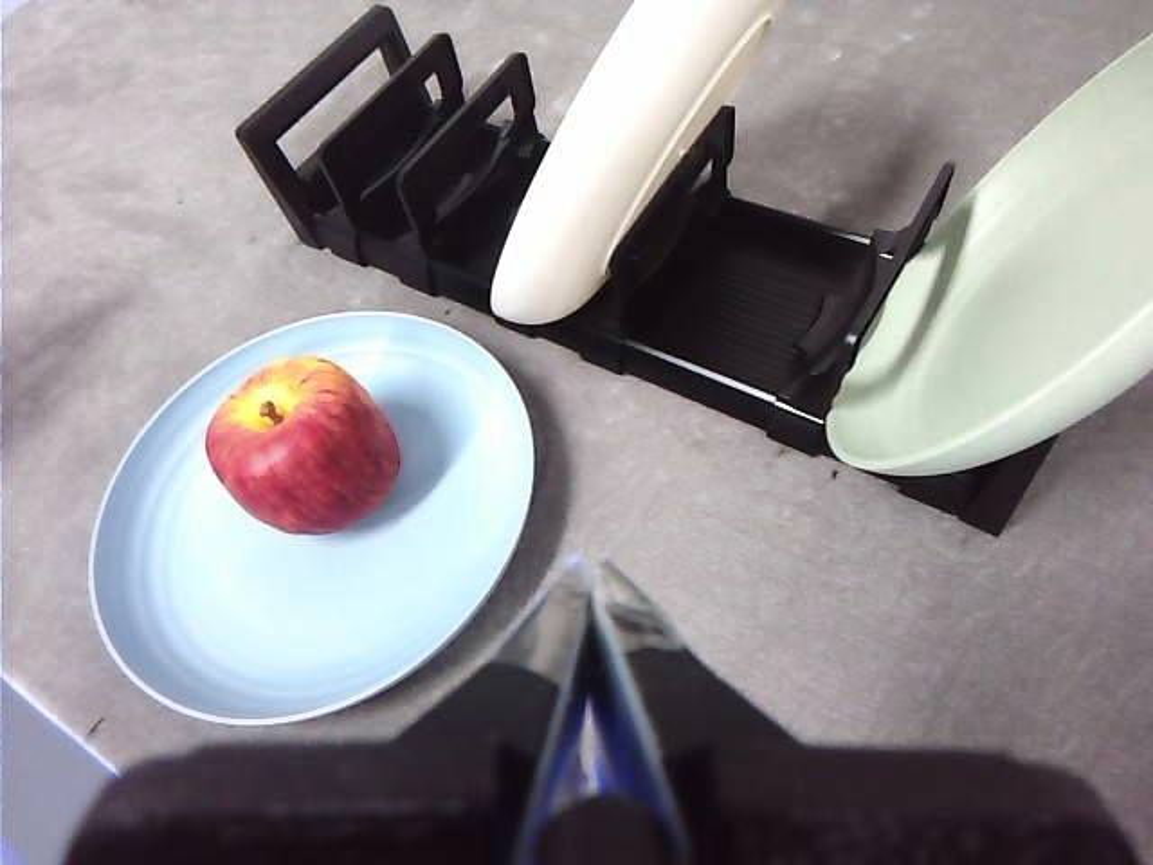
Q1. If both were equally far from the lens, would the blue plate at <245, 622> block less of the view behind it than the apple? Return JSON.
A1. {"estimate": "no"}

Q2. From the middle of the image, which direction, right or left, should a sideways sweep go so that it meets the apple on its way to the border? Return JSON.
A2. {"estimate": "left"}

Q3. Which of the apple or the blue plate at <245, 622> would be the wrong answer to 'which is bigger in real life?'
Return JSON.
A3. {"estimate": "the apple"}

